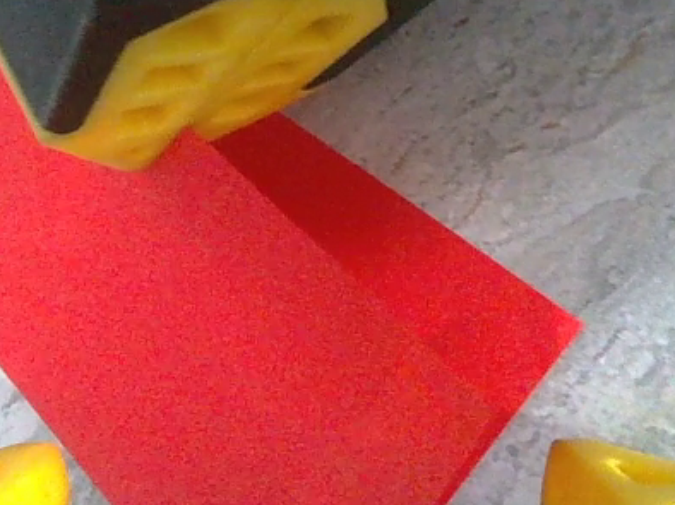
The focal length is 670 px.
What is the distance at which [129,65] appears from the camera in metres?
0.073

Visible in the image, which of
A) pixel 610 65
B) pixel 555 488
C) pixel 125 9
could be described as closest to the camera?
pixel 125 9

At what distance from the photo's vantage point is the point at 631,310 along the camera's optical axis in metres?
0.114

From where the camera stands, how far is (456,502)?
12.4 centimetres

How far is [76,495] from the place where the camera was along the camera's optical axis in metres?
0.159

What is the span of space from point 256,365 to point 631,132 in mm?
75

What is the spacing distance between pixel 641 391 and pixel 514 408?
0.80 inches

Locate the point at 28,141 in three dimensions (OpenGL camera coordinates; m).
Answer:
(-0.066, 0.024, -0.138)

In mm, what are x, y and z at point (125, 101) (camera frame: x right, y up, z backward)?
(-27, 19, -83)

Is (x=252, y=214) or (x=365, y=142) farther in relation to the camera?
(x=365, y=142)

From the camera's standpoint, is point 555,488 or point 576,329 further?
point 576,329

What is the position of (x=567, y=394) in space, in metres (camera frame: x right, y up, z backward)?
(0.039, -0.024, -0.117)

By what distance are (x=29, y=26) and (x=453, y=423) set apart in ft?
0.257

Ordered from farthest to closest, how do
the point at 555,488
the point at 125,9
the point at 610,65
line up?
1. the point at 610,65
2. the point at 555,488
3. the point at 125,9

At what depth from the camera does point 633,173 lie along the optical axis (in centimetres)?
11.5

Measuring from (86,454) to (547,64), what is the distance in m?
0.124

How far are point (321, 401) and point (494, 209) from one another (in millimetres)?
46

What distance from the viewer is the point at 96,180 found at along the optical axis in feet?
0.421

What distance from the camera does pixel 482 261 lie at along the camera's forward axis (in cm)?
12.3

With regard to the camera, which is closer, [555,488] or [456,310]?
[555,488]

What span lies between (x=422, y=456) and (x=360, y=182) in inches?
2.11

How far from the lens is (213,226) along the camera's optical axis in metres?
0.117

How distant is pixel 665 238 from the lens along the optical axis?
112 mm
